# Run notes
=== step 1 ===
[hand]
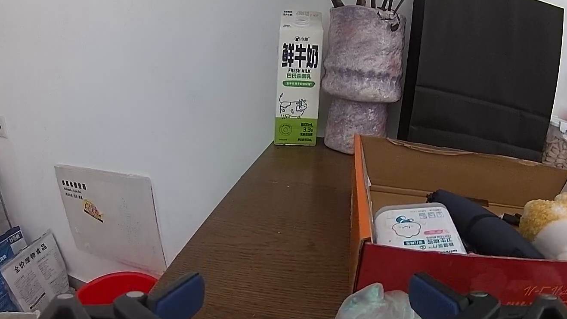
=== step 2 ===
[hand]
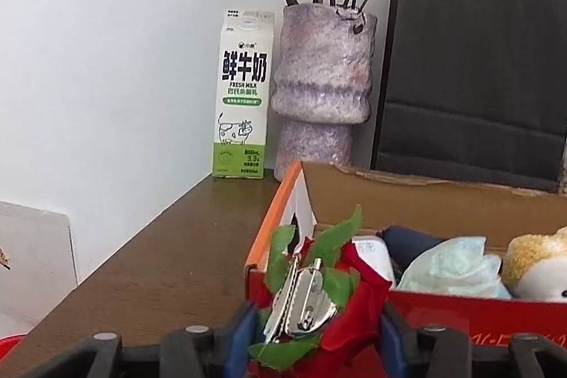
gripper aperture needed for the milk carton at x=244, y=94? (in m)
about 0.069 m
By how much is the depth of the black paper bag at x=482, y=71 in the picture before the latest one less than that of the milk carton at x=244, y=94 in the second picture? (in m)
0.115 m
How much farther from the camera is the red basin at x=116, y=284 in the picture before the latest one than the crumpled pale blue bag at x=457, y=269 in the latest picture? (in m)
0.618 m
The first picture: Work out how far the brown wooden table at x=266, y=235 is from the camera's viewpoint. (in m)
about 0.303 m
